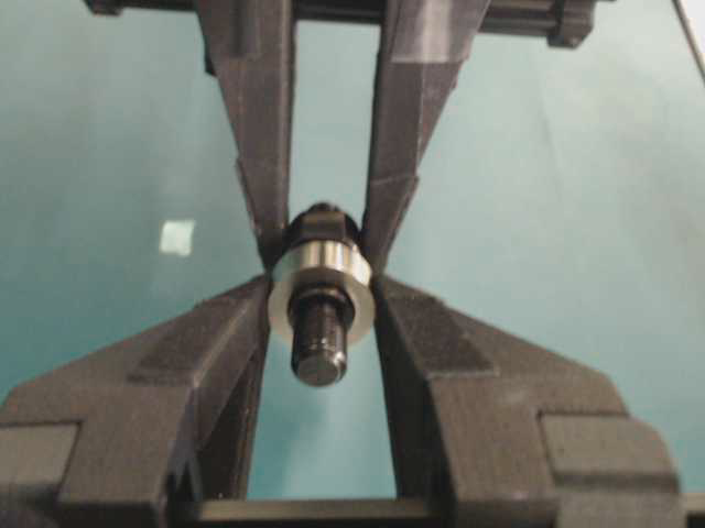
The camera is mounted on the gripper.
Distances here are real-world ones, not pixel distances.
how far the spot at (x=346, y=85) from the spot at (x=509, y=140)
0.072 m
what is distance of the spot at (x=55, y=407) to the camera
0.076 m
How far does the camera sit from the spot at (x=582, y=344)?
0.244 m
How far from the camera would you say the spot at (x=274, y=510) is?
0.069 m
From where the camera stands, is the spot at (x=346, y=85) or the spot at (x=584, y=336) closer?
The spot at (x=584, y=336)
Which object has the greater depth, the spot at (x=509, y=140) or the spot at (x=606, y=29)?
The spot at (x=606, y=29)
